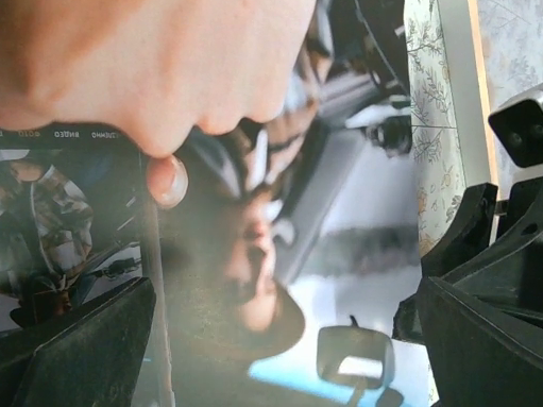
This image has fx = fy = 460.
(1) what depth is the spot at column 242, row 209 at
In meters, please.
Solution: 0.187 m.
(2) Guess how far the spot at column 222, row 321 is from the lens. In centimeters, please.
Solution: 17.9 cm.
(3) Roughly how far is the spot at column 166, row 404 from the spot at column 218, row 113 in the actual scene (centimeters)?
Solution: 10.9 cm.
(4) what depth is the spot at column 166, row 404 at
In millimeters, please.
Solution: 162 mm.
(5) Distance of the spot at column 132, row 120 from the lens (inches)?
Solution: 6.0 in.
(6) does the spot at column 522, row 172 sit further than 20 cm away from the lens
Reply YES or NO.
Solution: YES.
